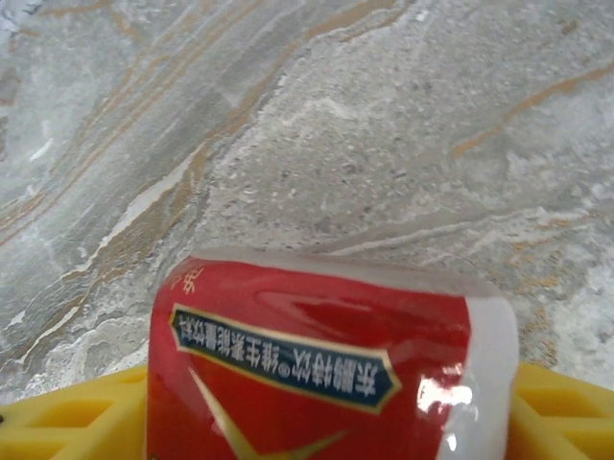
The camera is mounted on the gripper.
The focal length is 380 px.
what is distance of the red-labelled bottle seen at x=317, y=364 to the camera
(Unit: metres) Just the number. 0.057
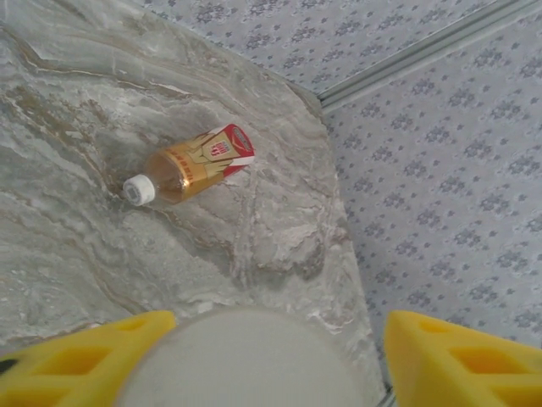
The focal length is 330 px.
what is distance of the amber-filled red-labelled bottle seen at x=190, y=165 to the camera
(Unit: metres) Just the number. 0.376
